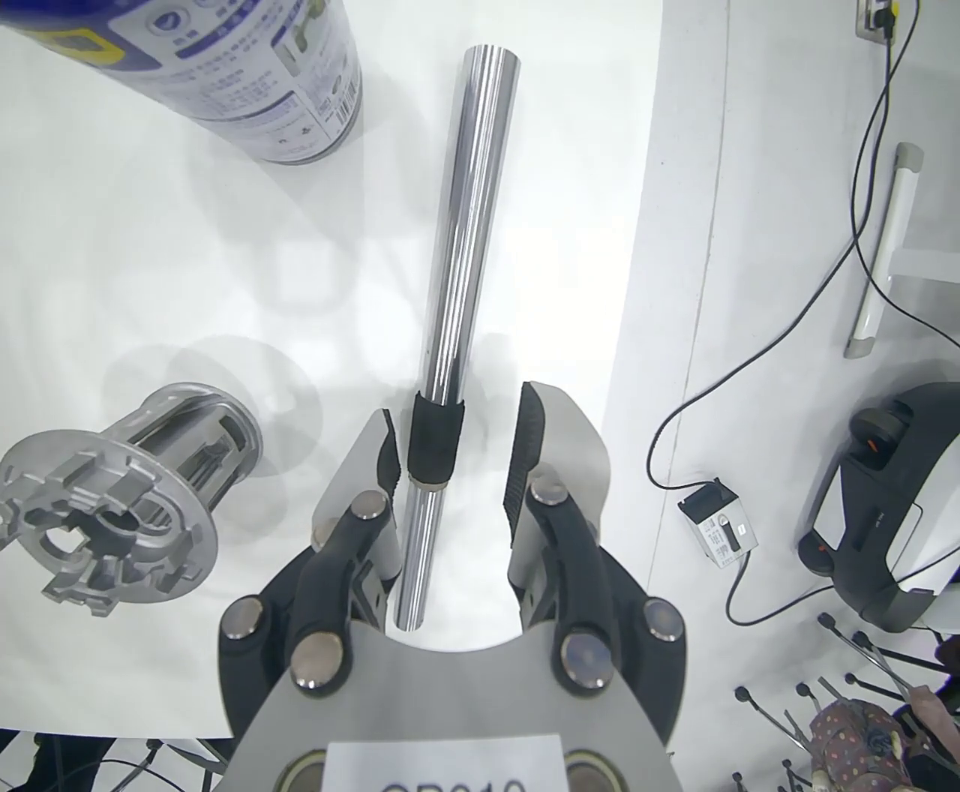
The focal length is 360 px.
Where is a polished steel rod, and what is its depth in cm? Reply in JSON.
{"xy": [469, 224], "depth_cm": 11.5}
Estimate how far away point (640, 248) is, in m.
0.69
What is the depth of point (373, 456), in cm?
10.2
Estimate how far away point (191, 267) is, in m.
0.12
